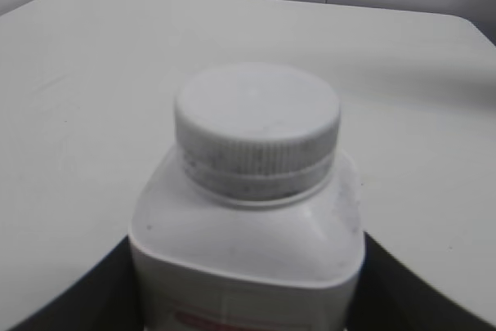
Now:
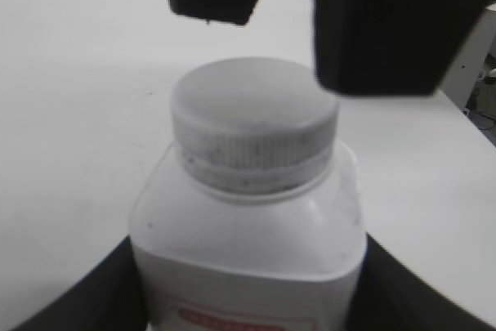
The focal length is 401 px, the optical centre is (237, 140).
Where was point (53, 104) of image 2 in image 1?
[163, 106]
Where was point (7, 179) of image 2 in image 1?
[126, 172]
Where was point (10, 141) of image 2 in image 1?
[127, 138]
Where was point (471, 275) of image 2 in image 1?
out of view
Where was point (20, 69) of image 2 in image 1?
[134, 73]
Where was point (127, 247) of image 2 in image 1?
on the gripper
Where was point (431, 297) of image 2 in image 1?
on the gripper
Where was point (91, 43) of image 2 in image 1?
[196, 52]
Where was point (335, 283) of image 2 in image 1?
moved
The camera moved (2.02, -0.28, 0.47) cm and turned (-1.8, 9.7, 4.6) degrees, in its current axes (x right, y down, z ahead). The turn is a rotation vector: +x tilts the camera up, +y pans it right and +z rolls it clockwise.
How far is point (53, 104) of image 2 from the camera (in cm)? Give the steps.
Same point in image 1: (163, 106)
Lens distortion: small
Corrected for the turn = (163, 106) rotated by (1.8, -9.7, -4.6) degrees = (86, 100)
Disparity in x = 86 - 53 = 33 px
Pixels from centre = 86 - 237 = -151 px
Depth = (focal length * move right - pixels from centre * move ahead) / disparity = (401 * 2.02 - (-151) * 0.47) / 33 = (810.02 - (-70.97)) / 33 = 880.99 / 33 = 26.7 cm
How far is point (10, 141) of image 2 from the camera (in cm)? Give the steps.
Same point in image 1: (127, 138)
Lens distortion: small
Corrected for the turn = (127, 138) rotated by (1.8, -9.7, -4.6) degrees = (49, 137)
Disparity in x = 49 - 10 = 39 px
Pixels from centre = 49 - 237 = -188 px
Depth = (focal length * move right - pixels from centre * move ahead) / disparity = (401 * 2.02 - (-188) * 0.47) / 39 = (810.02 - (-88.36)) / 39 = 898.38 / 39 = 23.0 cm
